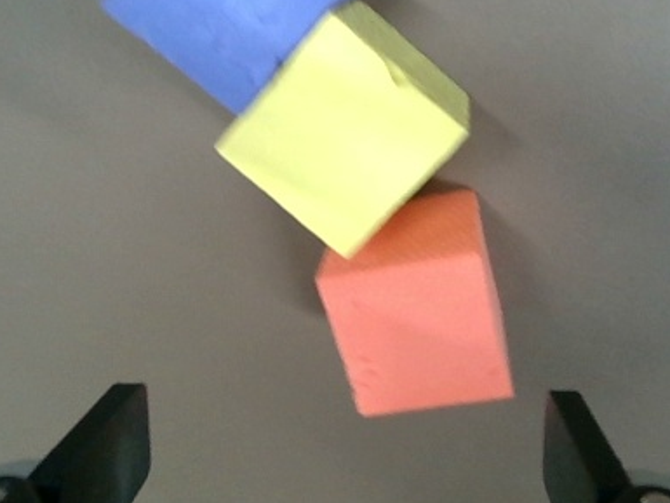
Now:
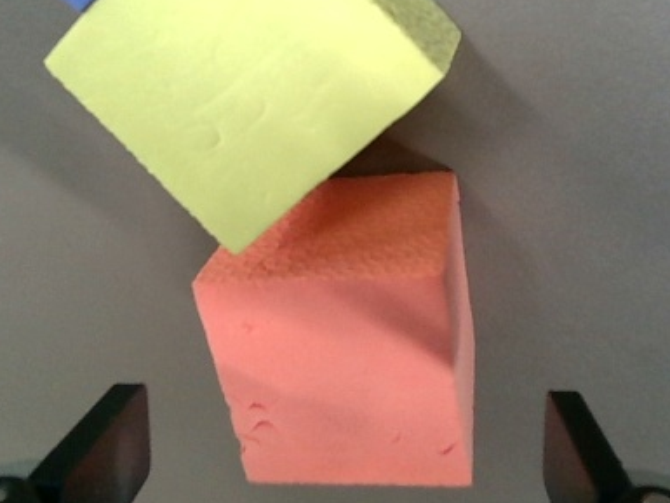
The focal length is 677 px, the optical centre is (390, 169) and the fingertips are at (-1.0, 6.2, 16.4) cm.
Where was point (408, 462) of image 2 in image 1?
[467, 385]
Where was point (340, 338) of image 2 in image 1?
[414, 307]
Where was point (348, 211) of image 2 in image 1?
[408, 222]
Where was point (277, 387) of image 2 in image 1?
[376, 344]
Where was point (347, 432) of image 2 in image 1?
[425, 370]
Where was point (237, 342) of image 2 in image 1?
[348, 316]
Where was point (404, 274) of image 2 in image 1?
[452, 258]
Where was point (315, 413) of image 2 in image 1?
[403, 360]
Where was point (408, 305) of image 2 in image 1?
[456, 279]
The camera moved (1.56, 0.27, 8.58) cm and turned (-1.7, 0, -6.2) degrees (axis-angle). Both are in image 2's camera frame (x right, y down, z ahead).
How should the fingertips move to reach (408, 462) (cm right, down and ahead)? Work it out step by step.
Same point in image 1: (467, 385)
Lens distortion: small
With the camera's turn undone = (467, 385) rotated by (1.7, 0, 6.2) degrees = (444, 370)
Shift in y = 370 - 462 = -92 px
Pixels from centre = 370 - 169 = 201 px
Depth = (focal length * move down - pixels from centre * move ahead) / shift = (677 * 0.27 - 201 * 8.58) / (-92) = (182.79 - 1724.58) / (-92) = -1541.79 / (-92) = 16.8 cm
Right of the camera = (x - centre x) * depth / focal length = (408 - 390) * 16.8 / 677 = 0.4 cm
Down from the camera = (y - centre y) * depth / focal length = (462 - 169) * 16.8 / 677 = 7.3 cm
Offset = (right, down, depth) - fingertips = (0.4, 7.3, 16.8) - (-1.0, 6.2, 16.4) = (1.4, 1.1, 0.4) cm
If I closed now, would that point be between the fingertips? maybe
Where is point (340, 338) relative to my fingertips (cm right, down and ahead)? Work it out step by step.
Same point in image 1: (414, 307)
Lens distortion: small
With the camera's turn undone = (414, 307) rotated by (1.7, 0, 6.2) degrees = (400, 288)
Shift in x = 400 - 340 = 60 px
Pixels from centre = 400 - 390 = 10 px
Depth = (focal length * move right - pixels from centre * move ahead) / shift = (677 * 1.56 - 10 * 8.58) / 60 = (1056.12 - 85.8) / 60 = 970.32 / 60 = 16.2 cm
Right of the camera = (x - centre x) * depth / focal length = (340 - 390) * 16.2 / 677 = -1.2 cm
Down from the camera = (y - centre y) * depth / focal length = (338 - 169) * 16.2 / 677 = 4.0 cm
Offset = (right, down, depth) - fingertips = (-1.2, 4.0, 16.2) - (-1.0, 6.2, 16.4) = (-0.2, -2.2, -0.2) cm
If I closed now, would that point be between the fingertips? no
